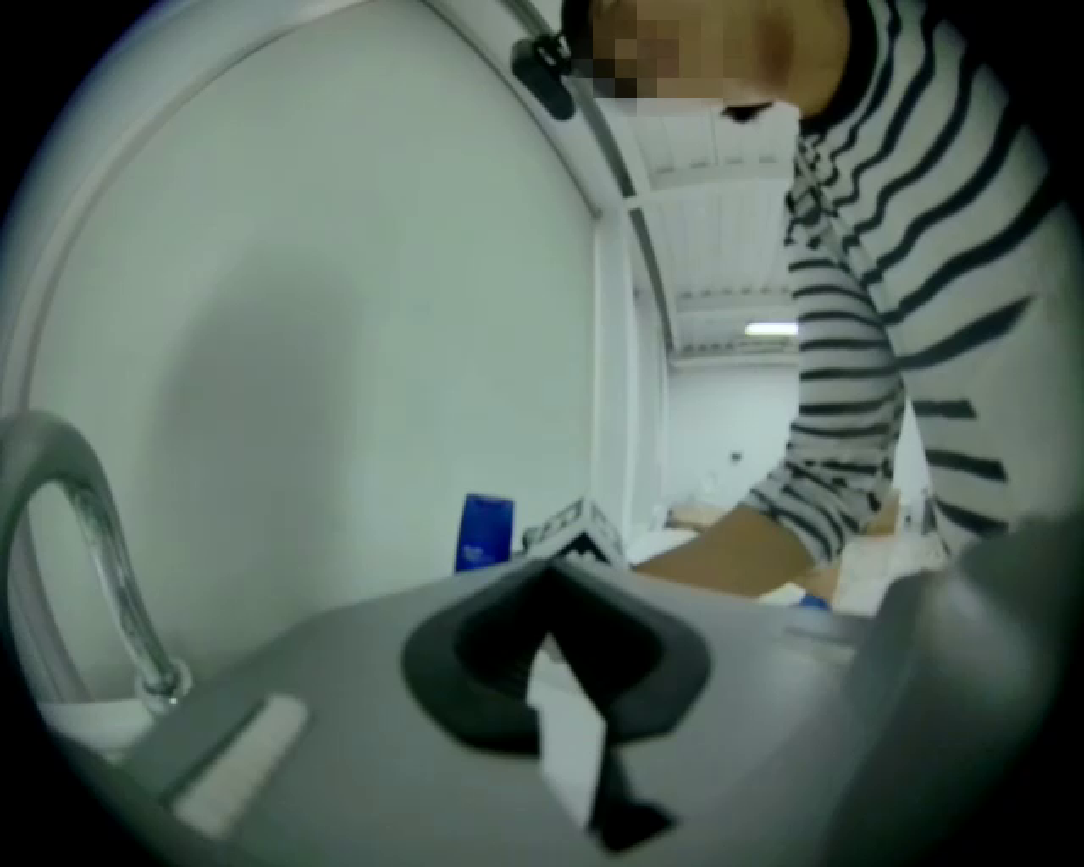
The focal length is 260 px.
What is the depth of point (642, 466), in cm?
194.0
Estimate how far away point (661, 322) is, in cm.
272.7
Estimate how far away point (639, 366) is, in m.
2.00
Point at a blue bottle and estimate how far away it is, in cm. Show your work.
Pixel: (485, 529)
Edge pixels: (460, 532), (512, 539)
Size in pixels = √((512 − 460)² + (539 − 532)²) = 52 px
Physical size ≈ 5.2 cm
Depth = focal length × physical size / size in pixels = 260 × 5.2 / 52 = 26.0 cm
